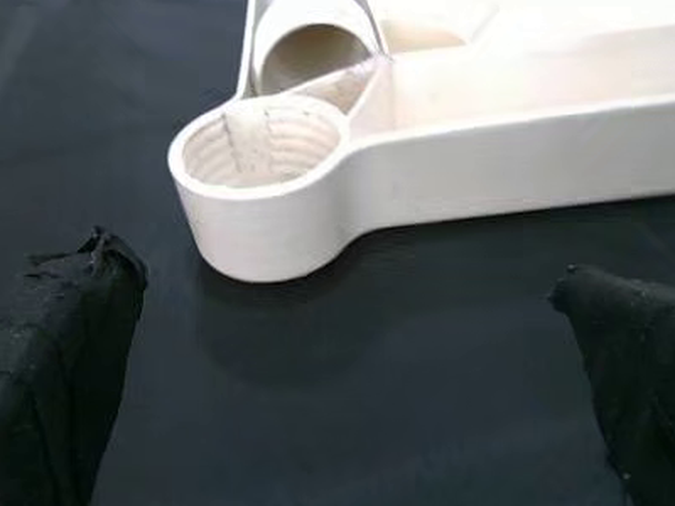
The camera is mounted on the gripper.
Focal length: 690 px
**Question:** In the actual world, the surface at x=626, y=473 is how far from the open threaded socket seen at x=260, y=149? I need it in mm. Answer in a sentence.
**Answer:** Going straight from the surface at x=626, y=473 to the open threaded socket seen at x=260, y=149 covers 140mm.

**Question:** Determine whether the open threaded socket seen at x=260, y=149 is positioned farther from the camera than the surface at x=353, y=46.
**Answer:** No.

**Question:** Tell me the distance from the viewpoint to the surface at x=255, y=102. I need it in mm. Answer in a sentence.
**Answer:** The camera depth at the surface at x=255, y=102 is 198mm.

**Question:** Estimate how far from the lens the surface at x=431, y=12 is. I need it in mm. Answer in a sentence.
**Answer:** In this image, the depth of the surface at x=431, y=12 is roughly 281mm.

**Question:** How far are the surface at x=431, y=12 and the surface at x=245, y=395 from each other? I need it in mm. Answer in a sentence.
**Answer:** The surface at x=245, y=395 lies at a distance from the surface at x=431, y=12 of about 186mm.

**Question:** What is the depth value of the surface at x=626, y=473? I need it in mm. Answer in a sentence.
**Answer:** Seen from the camera, the surface at x=626, y=473 lies at a depth of 89mm.

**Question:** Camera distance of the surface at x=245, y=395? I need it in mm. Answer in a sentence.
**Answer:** The camera is separated from the surface at x=245, y=395 by 166mm.

